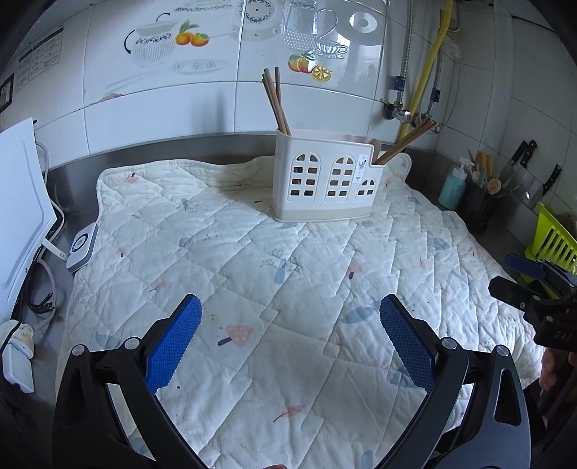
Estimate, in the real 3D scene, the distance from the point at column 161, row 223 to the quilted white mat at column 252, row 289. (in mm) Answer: 206 millimeters
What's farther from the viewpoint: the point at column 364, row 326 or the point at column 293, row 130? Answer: the point at column 293, row 130
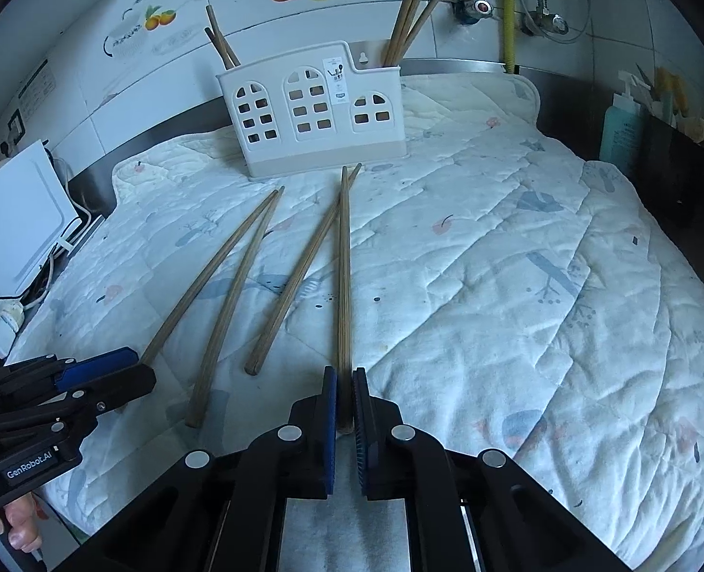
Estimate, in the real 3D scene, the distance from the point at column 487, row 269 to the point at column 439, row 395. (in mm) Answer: 84 millimeters
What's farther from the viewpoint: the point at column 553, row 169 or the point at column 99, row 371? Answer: the point at column 553, row 169
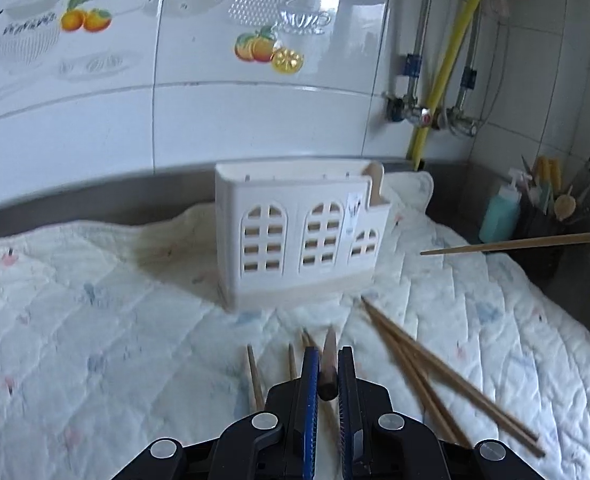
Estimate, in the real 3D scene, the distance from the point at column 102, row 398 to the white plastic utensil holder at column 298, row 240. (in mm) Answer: 238 millimeters
